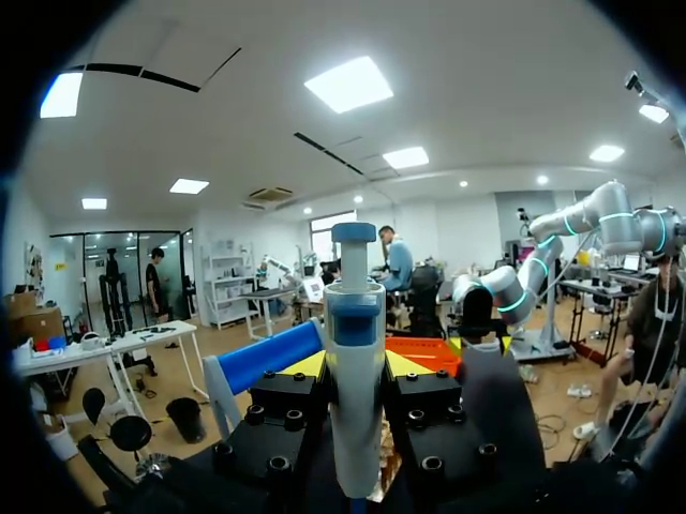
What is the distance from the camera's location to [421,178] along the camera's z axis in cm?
379.2

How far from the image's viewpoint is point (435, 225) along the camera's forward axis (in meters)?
5.15

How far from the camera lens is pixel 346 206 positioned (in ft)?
18.18

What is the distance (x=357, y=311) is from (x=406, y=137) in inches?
119.44

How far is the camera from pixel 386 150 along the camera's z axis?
9.437 feet

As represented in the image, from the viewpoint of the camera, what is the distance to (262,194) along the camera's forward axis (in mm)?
4020

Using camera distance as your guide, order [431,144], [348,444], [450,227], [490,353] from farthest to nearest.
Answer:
1. [450,227]
2. [431,144]
3. [490,353]
4. [348,444]

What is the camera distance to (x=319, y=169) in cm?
337.3

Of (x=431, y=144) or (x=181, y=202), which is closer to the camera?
(x=431, y=144)

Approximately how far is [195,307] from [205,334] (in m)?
1.85

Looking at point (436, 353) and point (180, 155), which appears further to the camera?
point (180, 155)

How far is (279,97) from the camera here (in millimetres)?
1533

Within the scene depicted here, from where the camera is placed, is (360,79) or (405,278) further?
(405,278)

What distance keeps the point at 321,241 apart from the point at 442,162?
398.4 cm

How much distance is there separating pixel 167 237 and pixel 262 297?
12.218 feet

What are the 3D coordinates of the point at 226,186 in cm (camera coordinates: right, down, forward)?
(-220.6, -141.1, 331.0)

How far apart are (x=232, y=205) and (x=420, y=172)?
393.2 cm

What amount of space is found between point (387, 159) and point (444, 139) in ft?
2.98

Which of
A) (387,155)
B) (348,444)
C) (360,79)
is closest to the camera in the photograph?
(348,444)

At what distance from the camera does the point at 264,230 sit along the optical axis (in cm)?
541.7

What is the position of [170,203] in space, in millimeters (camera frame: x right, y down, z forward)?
(-3656, -1287, 3311)

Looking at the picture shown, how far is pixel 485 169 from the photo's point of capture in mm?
3232

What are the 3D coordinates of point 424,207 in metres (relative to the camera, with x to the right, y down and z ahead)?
(1.710, -1.486, 5.212)
